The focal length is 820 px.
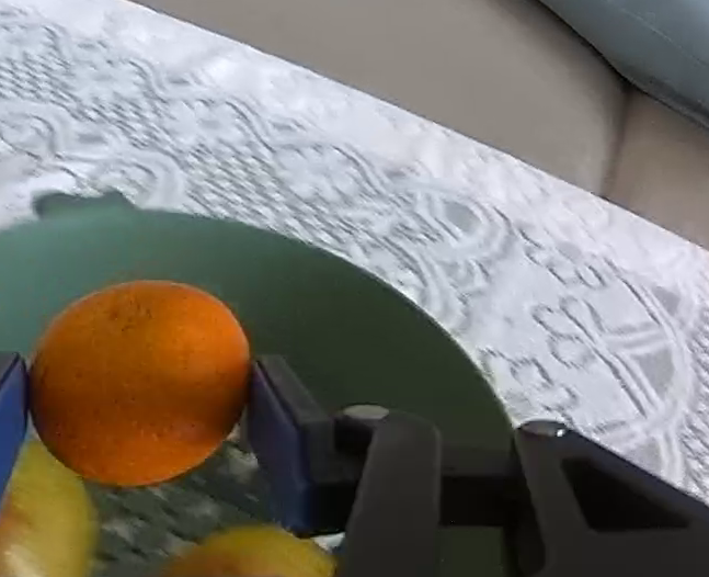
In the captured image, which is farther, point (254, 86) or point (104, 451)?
point (254, 86)

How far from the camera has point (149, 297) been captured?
0.473ft

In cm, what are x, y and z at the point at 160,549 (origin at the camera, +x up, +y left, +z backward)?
(-9.0, 6.2, -26.6)

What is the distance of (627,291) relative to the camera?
0.459 meters

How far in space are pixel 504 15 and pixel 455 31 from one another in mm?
78

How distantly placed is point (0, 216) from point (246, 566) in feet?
0.782

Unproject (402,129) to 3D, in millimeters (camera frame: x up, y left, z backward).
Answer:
(101, -33, -529)

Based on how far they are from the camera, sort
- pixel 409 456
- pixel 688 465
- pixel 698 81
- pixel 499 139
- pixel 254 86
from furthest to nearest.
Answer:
pixel 698 81, pixel 499 139, pixel 254 86, pixel 688 465, pixel 409 456

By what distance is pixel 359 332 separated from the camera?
10.79 inches

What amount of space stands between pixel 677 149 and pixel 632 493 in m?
0.621

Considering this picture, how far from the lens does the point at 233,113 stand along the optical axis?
495 millimetres

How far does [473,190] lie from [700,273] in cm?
16.0

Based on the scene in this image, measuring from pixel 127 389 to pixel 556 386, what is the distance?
285 mm

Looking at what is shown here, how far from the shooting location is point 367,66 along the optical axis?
0.597 m

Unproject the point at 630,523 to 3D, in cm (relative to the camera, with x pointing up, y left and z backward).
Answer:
(-2.5, -3.0, -8.1)

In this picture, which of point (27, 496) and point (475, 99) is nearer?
point (27, 496)

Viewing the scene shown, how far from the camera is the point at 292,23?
0.619 m

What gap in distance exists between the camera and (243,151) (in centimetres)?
46.5

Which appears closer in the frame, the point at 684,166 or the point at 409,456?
the point at 409,456

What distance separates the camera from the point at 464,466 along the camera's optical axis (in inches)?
3.88

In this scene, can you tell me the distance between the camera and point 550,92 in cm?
65.4

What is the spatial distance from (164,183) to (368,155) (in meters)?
0.135

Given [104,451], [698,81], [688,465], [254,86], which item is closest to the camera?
[104,451]
